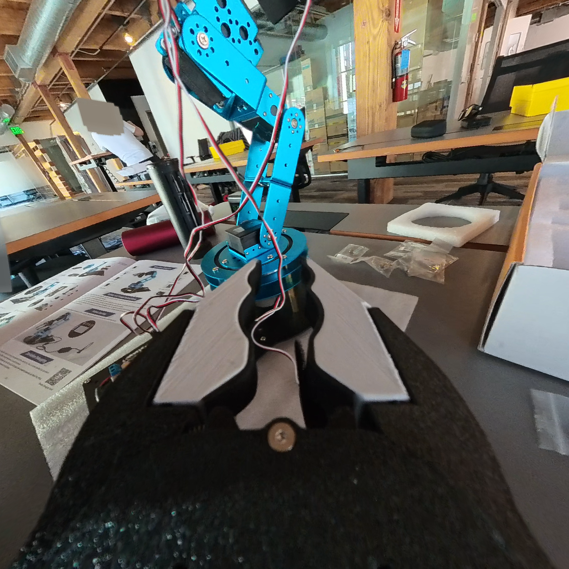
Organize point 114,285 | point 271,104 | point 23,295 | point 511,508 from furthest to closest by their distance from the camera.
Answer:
1. point 23,295
2. point 114,285
3. point 271,104
4. point 511,508

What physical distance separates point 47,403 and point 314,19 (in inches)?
199.51

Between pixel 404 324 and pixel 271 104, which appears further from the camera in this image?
pixel 404 324

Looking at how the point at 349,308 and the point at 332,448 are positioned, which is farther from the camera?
the point at 349,308

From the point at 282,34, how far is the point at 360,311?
537.1 cm

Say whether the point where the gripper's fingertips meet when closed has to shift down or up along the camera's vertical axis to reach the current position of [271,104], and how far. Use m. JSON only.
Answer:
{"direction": "up", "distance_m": 0.140}

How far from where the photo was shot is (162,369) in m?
0.071

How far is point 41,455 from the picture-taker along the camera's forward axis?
202 mm

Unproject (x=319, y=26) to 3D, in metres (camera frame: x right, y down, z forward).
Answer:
(0.490, -3.631, 3.356)

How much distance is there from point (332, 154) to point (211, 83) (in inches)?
44.92

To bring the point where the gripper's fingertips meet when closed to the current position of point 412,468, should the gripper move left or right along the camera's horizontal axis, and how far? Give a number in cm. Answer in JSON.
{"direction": "right", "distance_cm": 2.6}

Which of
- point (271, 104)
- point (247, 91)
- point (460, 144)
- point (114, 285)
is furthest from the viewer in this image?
point (460, 144)

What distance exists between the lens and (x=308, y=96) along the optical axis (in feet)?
12.667

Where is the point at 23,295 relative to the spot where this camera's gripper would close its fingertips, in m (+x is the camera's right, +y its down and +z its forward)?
(-0.545, 0.039, 0.348)

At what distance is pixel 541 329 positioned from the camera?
0.535ft

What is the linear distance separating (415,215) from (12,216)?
6.559 feet

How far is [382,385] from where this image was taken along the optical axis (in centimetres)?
6.6

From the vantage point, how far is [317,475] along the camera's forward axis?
1.80 inches

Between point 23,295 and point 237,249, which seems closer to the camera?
point 237,249

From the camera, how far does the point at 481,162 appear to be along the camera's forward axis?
87.6 centimetres

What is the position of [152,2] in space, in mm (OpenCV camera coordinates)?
(-2424, -5188, 4392)

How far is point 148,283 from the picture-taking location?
1.427ft

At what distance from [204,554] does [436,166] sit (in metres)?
1.239

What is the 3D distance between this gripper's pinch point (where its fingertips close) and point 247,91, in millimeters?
142

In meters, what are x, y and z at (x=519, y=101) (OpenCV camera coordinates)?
(0.996, -0.776, 1.012)

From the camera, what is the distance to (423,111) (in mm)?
3343

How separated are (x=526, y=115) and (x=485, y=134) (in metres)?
0.341
